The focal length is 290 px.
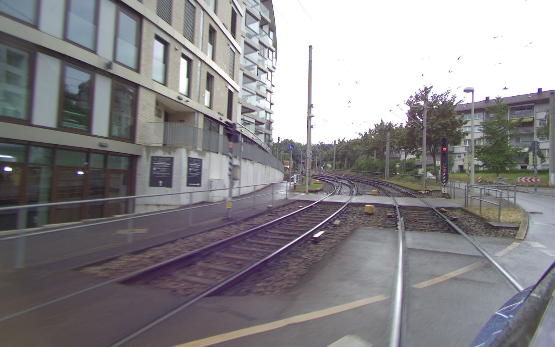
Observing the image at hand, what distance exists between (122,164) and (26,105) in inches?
201

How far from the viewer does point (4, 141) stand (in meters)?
8.28

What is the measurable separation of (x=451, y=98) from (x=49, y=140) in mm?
31001

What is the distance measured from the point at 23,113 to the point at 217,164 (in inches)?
301

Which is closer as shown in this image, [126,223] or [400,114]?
[126,223]

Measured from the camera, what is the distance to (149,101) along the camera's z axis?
12.7 metres

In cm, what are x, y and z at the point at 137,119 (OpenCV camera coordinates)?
(-577, -208, 1214)

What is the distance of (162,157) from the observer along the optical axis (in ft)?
40.2

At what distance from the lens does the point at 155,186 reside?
12217mm

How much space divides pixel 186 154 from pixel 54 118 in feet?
15.3

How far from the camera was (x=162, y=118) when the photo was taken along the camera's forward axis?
14.7 meters

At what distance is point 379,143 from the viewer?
167ft

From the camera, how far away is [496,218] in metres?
8.99

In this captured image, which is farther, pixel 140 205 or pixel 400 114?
pixel 400 114

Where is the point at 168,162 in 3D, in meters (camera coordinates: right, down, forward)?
(-4.47, -0.31, 12.23)

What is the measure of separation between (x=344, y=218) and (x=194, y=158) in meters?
7.01

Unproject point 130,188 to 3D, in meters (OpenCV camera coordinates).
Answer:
(-5.97, 0.73, 11.97)

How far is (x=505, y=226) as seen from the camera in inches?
316

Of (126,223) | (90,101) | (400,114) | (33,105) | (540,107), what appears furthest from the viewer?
(540,107)

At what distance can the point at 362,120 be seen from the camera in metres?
25.1

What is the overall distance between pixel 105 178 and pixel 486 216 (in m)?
13.7

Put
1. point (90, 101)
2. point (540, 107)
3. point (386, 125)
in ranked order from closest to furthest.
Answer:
point (90, 101) → point (386, 125) → point (540, 107)

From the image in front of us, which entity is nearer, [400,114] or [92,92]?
[92,92]
